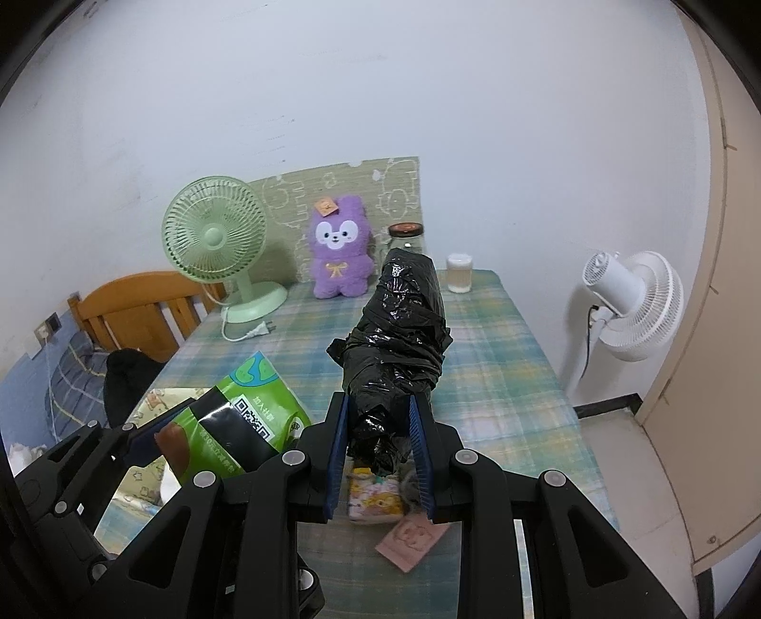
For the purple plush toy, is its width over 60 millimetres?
Yep.
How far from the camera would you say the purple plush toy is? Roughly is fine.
596 millimetres.
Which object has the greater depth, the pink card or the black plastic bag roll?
The pink card.
